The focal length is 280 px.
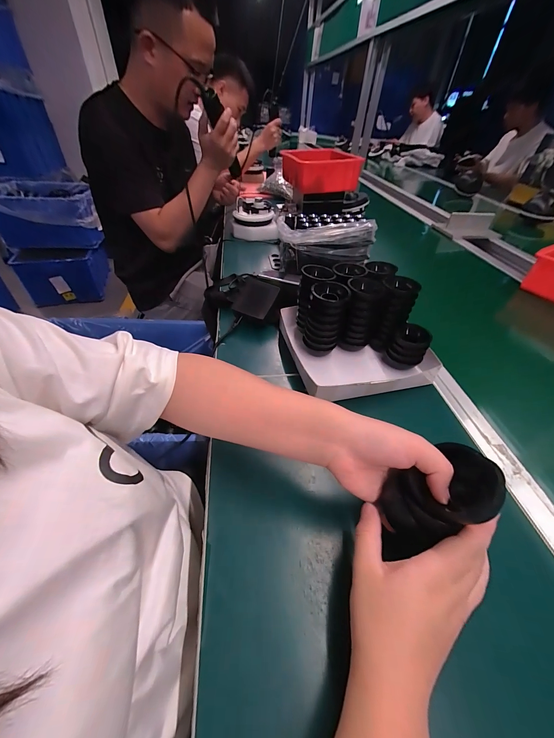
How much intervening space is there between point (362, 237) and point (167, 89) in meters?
0.640

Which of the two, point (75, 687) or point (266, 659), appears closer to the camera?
point (75, 687)

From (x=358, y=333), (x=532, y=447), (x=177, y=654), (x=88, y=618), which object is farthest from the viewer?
(x=532, y=447)

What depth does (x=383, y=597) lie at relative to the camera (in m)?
0.198

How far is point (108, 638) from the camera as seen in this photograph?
17.8 cm

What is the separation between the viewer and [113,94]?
2.269ft

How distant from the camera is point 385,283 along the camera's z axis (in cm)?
44.6

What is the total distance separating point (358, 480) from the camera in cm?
25.0

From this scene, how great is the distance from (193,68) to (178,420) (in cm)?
84.7

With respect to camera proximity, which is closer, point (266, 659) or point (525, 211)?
point (266, 659)

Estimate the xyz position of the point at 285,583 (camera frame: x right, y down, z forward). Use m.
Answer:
(0.008, 0.200, 0.259)

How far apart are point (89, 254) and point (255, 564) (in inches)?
80.92

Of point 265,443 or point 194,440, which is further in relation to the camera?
point 194,440

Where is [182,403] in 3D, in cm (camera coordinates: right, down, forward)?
(-10.9, 4.0, 31.9)

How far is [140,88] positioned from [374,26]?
158.0 cm

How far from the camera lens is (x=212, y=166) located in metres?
0.735

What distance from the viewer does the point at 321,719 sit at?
194mm

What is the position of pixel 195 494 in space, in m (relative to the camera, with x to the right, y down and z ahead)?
(-0.134, 0.208, 0.458)

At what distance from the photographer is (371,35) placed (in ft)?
5.258

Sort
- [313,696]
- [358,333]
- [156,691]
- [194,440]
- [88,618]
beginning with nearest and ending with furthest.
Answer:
[88,618]
[313,696]
[156,691]
[358,333]
[194,440]

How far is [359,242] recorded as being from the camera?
606mm

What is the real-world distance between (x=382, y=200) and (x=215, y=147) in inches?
35.12

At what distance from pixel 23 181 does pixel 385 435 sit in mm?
2591
